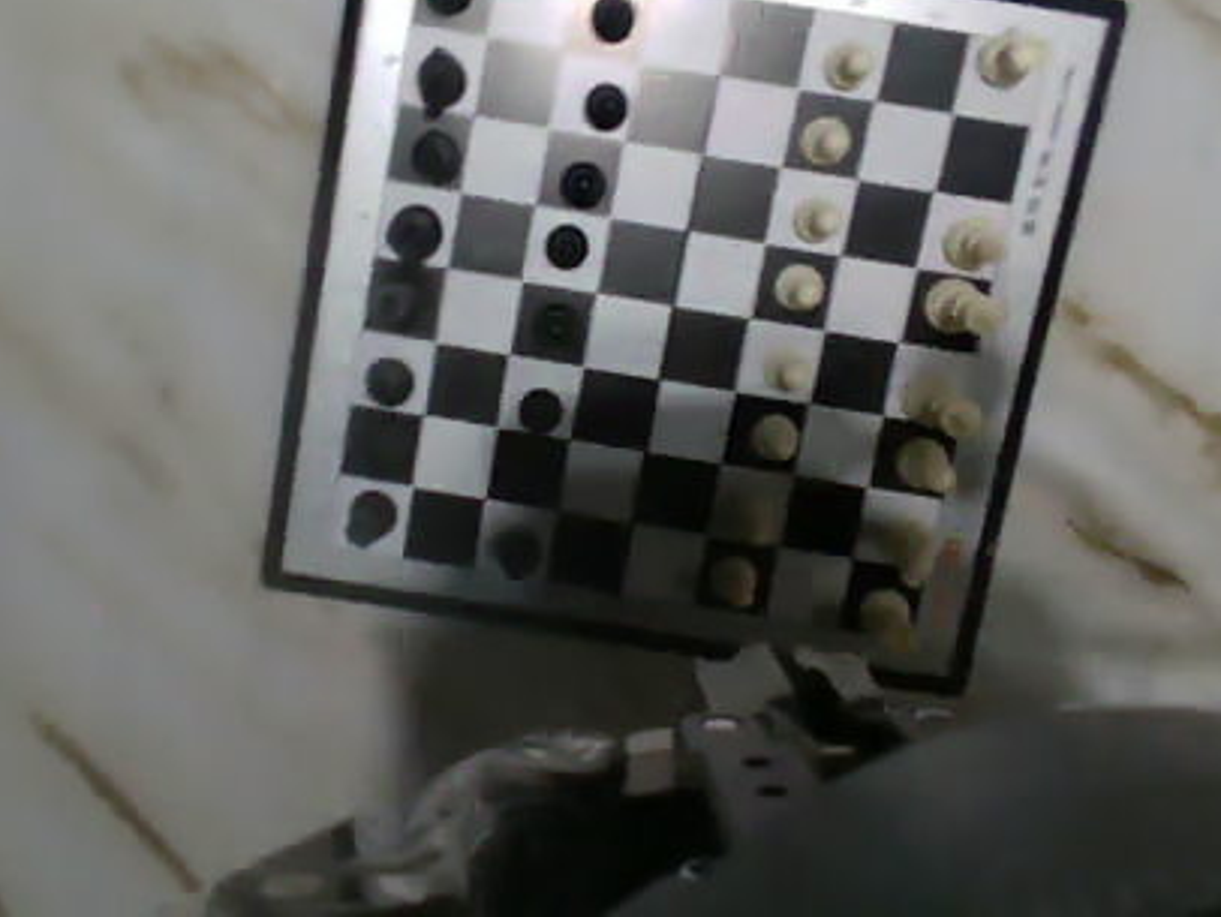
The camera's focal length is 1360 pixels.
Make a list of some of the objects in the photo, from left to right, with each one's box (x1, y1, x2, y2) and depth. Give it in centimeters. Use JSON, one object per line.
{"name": "black chess piece", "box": [346, 490, 397, 547], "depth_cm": 41.0}
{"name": "black chess piece", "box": [364, 358, 415, 409], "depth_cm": 40.3}
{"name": "black chess piece", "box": [385, 204, 442, 265], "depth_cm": 39.6}
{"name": "black chess piece", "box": [412, 129, 463, 186], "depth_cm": 39.2}
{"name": "black chess piece", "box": [415, 48, 466, 120], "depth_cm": 38.9}
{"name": "black chess piece", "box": [493, 526, 544, 580], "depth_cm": 41.2}
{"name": "black chess piece", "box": [517, 388, 565, 436], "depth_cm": 40.5}
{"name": "black chess piece", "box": [544, 225, 589, 271], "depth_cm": 39.7}
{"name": "black chess piece", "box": [559, 162, 607, 210], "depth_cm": 39.4}
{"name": "black chess piece", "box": [583, 84, 629, 132], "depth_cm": 39.0}
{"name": "white chess piece", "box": [773, 265, 824, 313], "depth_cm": 40.0}
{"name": "white chess piece", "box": [800, 117, 854, 168], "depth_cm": 39.3}
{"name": "white chess piece", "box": [824, 42, 878, 90], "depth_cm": 38.9}
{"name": "white chess piece", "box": [896, 439, 956, 496], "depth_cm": 41.1}
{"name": "white chess piece", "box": [923, 280, 1004, 337], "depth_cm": 40.1}
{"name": "white chess piece", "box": [941, 219, 1007, 271], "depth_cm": 39.9}
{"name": "white chess piece", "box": [977, 30, 1050, 90], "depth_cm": 39.1}

